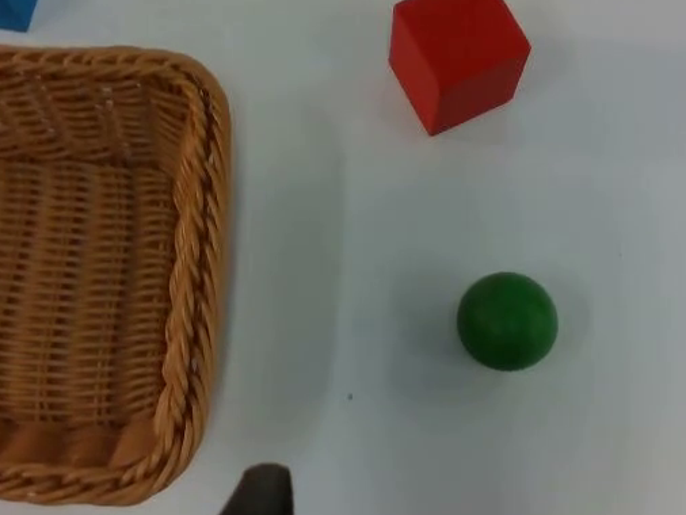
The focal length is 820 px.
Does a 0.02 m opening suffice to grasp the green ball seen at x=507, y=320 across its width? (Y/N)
N

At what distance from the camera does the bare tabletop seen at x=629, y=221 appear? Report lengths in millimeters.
Roughly 407 mm

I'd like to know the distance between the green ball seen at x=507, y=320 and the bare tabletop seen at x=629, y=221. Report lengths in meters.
Roughly 0.101 m

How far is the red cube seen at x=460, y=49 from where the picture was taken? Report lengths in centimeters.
Roughly 38.2 cm

